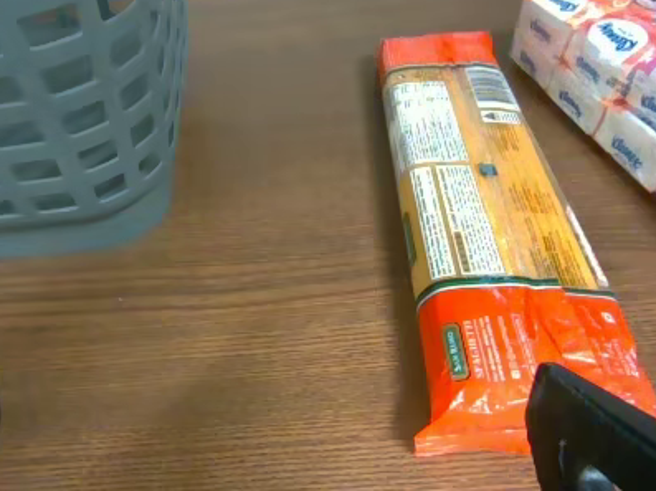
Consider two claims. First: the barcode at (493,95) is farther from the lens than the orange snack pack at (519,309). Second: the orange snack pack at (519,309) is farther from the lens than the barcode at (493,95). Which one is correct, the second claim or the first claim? the first claim
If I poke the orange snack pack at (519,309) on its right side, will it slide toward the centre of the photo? yes
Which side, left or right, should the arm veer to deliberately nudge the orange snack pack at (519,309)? right
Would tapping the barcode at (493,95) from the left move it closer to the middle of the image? no
